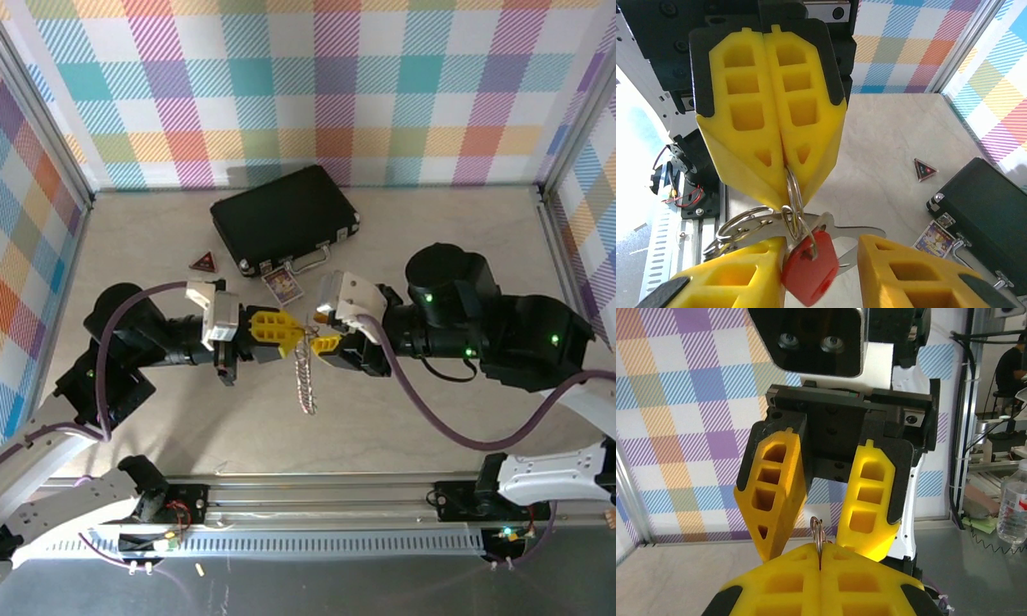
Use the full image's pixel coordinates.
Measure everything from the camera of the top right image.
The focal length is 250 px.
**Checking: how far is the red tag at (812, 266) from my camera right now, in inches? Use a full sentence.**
Relative to the camera, the red tag at (812, 266) sits at a depth of 3.4 in.

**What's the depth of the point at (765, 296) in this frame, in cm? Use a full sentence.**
The point at (765, 296) is at a depth of 6.1 cm.

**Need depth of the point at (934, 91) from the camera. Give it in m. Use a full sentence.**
From where the picture was taken, the point at (934, 91) is about 0.929 m away.

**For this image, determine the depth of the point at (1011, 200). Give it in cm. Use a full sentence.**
The point at (1011, 200) appears at a camera distance of 56.2 cm.

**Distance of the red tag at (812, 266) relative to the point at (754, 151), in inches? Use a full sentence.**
The point at (754, 151) and the red tag at (812, 266) are 1.7 in apart.

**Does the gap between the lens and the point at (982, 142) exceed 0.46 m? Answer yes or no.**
yes

